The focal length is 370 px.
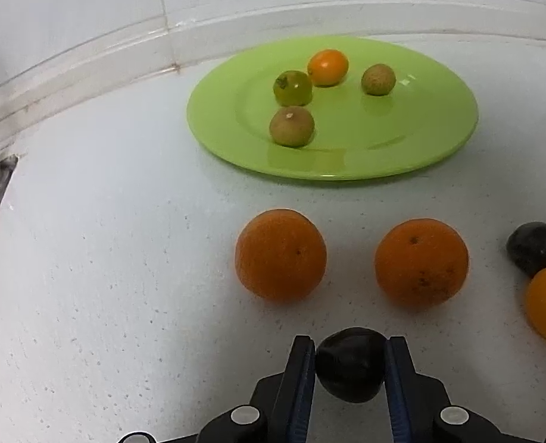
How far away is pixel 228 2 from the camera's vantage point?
0.336m

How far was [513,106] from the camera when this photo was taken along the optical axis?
263 mm

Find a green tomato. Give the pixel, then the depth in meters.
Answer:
(293,88), 0.251 meters

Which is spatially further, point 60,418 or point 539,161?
point 539,161

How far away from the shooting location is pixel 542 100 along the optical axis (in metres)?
0.272

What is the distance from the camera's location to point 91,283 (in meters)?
0.185

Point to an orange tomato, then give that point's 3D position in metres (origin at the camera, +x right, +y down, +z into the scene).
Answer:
(328, 67), at (0.039, -0.122, 0.269)

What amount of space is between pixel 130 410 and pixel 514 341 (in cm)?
17.4

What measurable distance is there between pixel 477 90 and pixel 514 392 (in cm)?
27.0

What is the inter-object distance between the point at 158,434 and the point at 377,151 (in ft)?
0.616

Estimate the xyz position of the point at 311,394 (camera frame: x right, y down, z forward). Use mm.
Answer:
(10, 50, 97)

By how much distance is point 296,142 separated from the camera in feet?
0.720

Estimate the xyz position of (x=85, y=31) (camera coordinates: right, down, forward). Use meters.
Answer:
(-0.208, -0.199, 0.312)

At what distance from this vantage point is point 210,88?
27.6 centimetres

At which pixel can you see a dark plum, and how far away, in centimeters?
(349, 365), 10.5 centimeters

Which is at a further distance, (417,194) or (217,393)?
(417,194)

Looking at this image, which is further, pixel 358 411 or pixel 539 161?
pixel 539 161

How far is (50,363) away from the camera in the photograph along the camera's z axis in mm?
155

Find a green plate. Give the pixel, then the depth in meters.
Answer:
(412, 147), 0.206 meters

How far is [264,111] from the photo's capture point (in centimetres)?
26.3

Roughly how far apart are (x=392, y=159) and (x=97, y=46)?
1.080 ft
